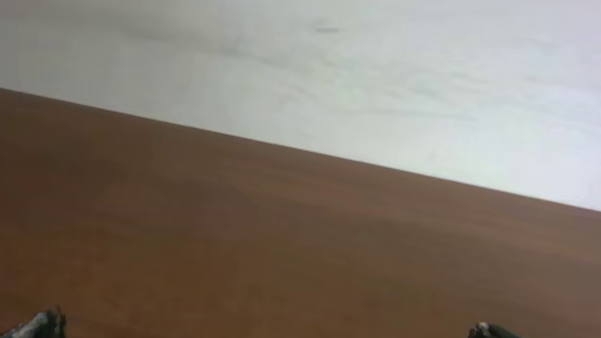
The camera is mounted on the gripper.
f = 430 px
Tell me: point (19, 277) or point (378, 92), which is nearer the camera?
Point (19, 277)
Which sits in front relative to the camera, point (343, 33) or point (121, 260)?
Point (121, 260)
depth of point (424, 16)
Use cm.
54.2cm
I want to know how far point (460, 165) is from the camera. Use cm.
61.6cm
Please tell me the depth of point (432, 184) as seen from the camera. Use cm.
60.5cm
